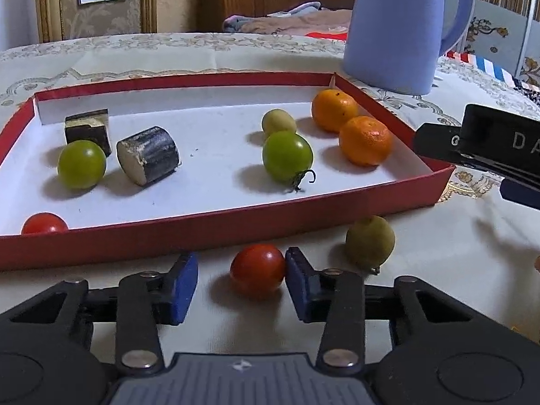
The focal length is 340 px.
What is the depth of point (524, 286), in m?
0.158
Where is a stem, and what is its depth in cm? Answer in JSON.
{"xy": [298, 179], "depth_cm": 22.9}
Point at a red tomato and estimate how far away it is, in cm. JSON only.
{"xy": [45, 223], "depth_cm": 15.9}
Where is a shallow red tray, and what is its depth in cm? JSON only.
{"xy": [198, 232], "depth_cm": 16.9}
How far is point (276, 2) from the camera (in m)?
1.385
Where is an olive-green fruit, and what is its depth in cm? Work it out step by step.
Pixel: (370, 241)
Endpoints: (353, 264), (384, 219)
Apparent size = √((384 - 353)² + (264 - 219)²) = 55 px
Real size ≈ 2.9 cm
Distance = focal length × real size / apparent size = 340 × 2.9 / 55 = 17.9 cm
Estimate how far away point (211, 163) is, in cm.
25.5
